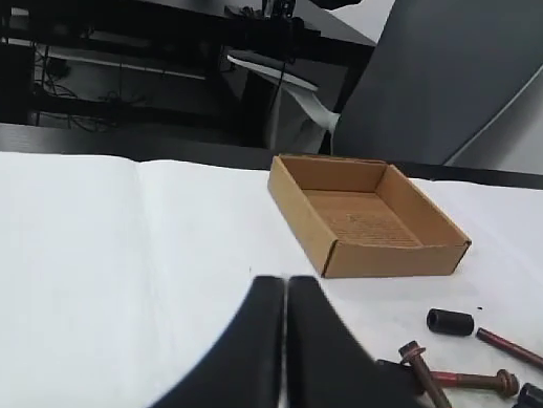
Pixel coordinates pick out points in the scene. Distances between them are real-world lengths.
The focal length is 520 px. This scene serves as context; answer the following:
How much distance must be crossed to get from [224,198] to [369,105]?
33.66 inches

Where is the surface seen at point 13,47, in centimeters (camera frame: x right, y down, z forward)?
(-86.5, -52.4, 173.7)

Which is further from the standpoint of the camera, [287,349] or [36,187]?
[36,187]

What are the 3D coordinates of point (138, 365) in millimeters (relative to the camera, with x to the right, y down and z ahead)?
(-81, 98, 325)

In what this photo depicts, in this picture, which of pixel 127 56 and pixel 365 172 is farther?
pixel 127 56

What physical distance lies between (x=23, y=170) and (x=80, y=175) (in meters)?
0.047

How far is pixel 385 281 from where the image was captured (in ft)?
1.546

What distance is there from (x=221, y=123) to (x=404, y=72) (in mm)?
1326

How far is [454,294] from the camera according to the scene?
48.1cm

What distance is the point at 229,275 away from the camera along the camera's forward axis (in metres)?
0.420

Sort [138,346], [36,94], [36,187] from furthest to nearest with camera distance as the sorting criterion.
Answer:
[36,94] > [36,187] > [138,346]

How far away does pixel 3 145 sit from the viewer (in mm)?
505

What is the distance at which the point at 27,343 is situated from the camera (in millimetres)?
319

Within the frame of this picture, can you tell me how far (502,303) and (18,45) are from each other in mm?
1779

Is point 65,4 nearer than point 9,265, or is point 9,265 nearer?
point 9,265

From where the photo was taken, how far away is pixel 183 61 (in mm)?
2960

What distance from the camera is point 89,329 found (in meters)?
0.339

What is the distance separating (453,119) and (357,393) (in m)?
1.060

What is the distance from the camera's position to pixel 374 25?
1588mm

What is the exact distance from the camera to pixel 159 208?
476 mm

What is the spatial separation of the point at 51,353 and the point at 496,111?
35.31 inches

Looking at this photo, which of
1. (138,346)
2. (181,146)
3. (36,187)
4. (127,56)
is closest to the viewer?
(138,346)

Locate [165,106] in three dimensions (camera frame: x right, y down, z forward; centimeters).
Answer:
(-52.6, -48.3, 254.7)
